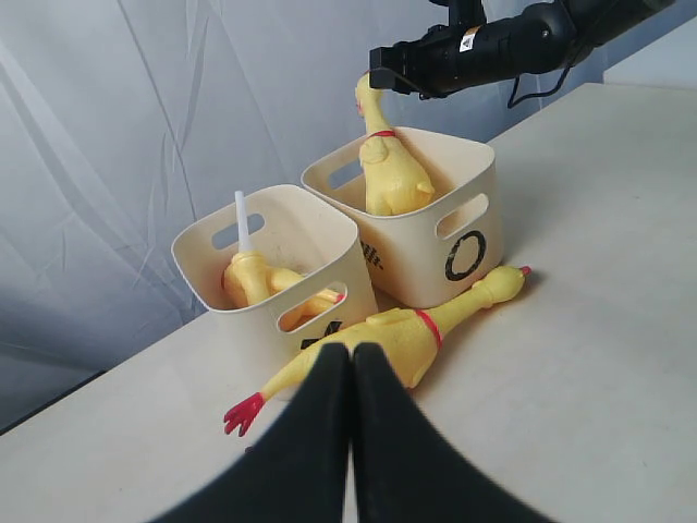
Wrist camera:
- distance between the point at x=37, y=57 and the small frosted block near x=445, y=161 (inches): not found
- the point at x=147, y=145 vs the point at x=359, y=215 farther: point at x=147, y=145
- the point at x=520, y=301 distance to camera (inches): 24
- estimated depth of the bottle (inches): no bottle visible
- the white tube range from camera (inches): 27
